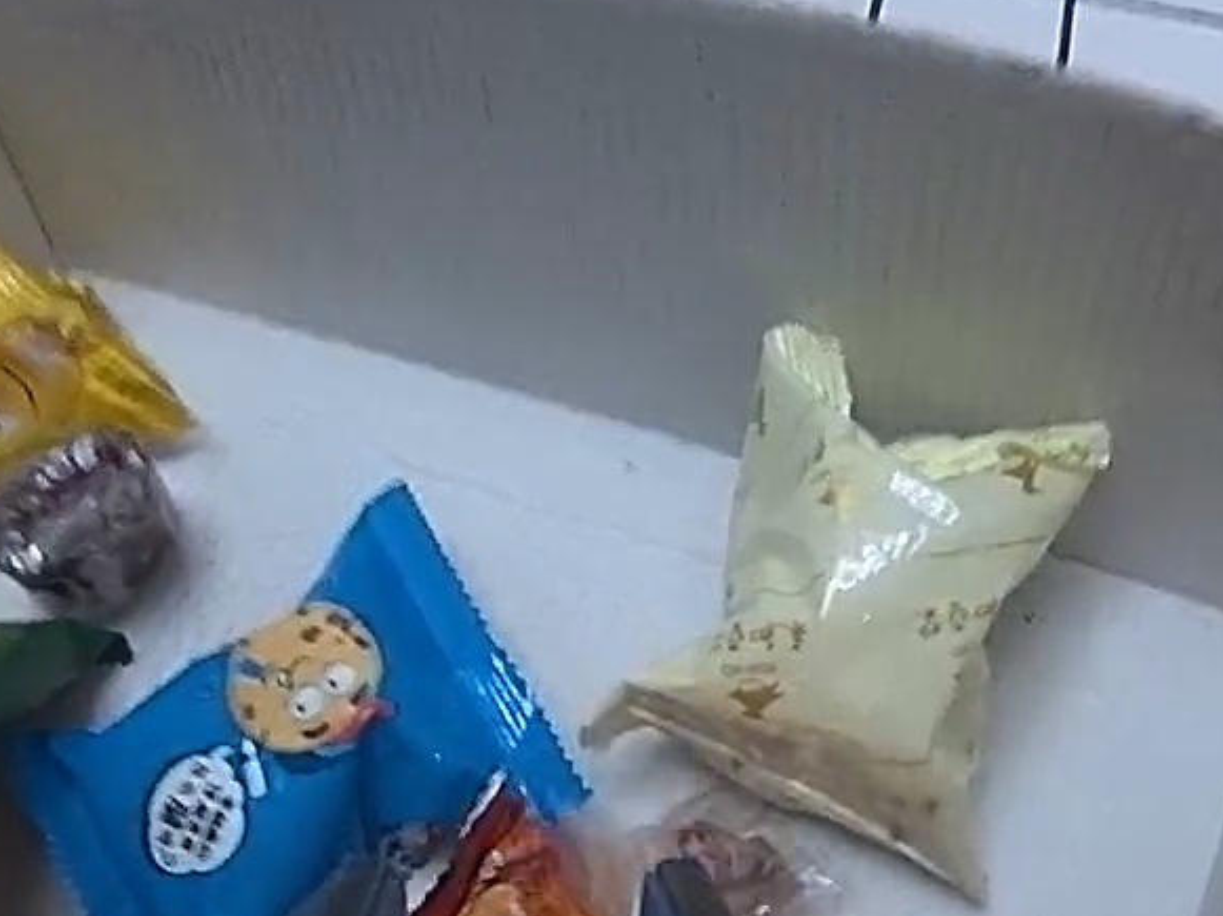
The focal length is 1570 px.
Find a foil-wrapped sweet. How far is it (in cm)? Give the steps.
Position in the image: (83, 529)
Endpoints: (17, 587), (159, 468)
Size in pixels = sqrt((159 - 17)**2 + (587 - 468)**2) = 185 px
Real size ~ 3.5 cm
Depth = focal length * real size / size in pixels = 1570 * 3.5 / 185 = 29.7 cm
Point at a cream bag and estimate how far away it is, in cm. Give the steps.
Position in the image: (868, 603)
Endpoints: (789, 809), (950, 434)
Size in pixels = sqrt((950 - 789)**2 + (809 - 434)**2) = 408 px
Real size ~ 6.5 cm
Depth = focal length * real size / size in pixels = 1570 * 6.5 / 408 = 25.0 cm
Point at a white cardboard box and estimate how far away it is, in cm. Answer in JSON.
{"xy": [563, 108], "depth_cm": 24.7}
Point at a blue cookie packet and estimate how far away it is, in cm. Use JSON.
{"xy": [289, 750], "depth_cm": 24.4}
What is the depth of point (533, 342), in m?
0.300
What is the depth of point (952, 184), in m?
0.222
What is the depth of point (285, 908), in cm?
24.2
